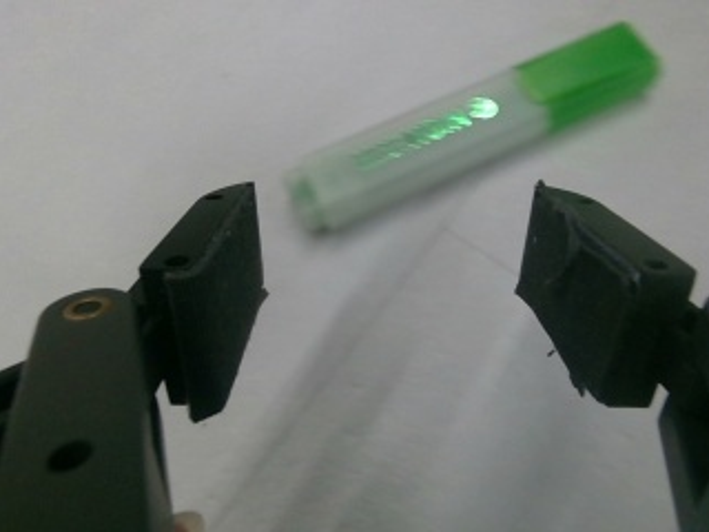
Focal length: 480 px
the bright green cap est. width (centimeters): 2
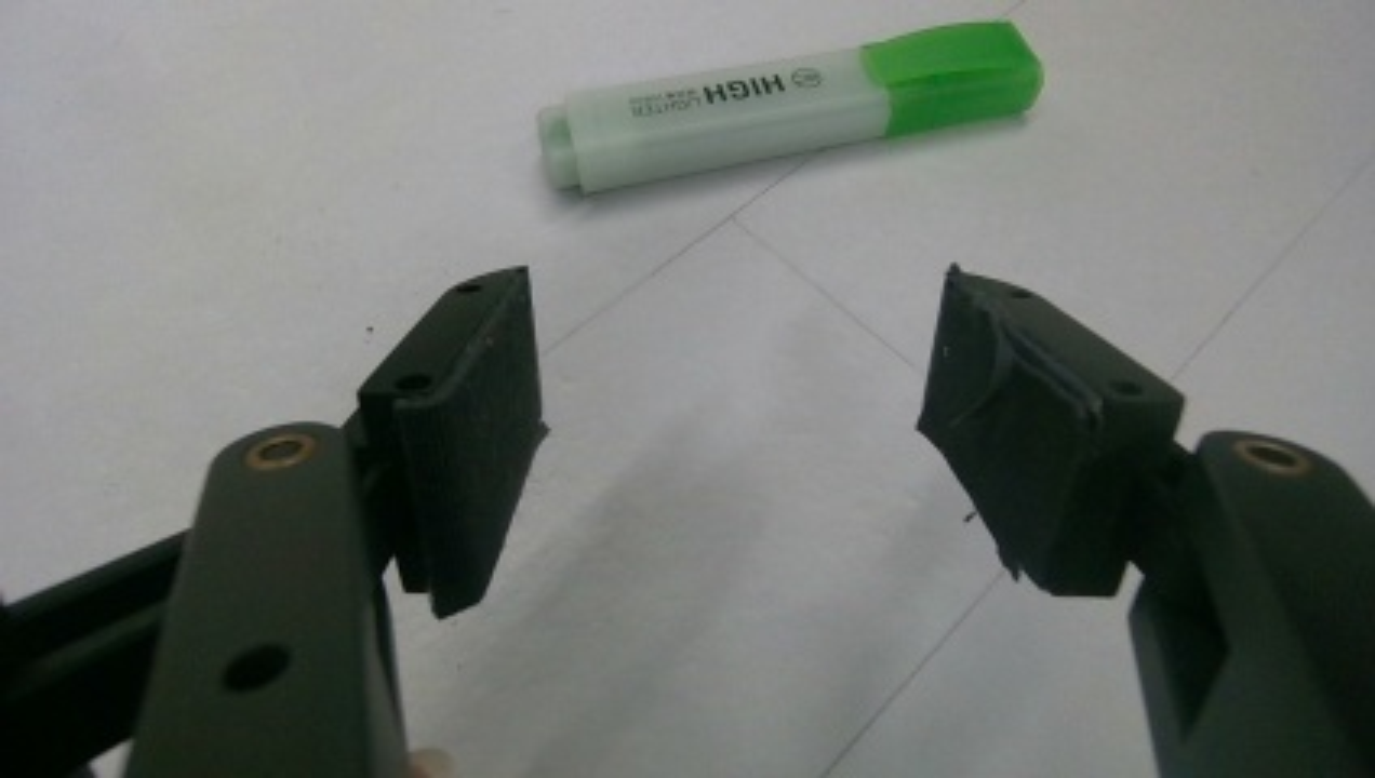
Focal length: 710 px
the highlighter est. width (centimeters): 2
